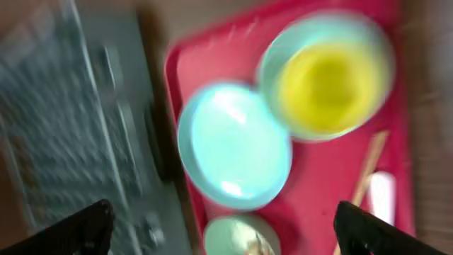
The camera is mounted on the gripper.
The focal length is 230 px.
Prompt: For the next grasp on the chopstick at (378, 140), shift left or shift right?
1. left
2. right
Response: 2

Prompt: For the next grasp on the red tray at (216, 56), shift left or shift right?
1. right
2. left
Response: 2

Prompt: Along the gripper frame's vertical axis, how far is the red tray at (216, 56) from where the gripper points?
1. 2.5 centimetres up
2. 2.5 centimetres down
Response: 1

Prompt: Along the gripper's pointing direction, would the red tray at (216, 56) lie beyond a 60 centimetres advance?
1. Yes
2. No
Response: 2

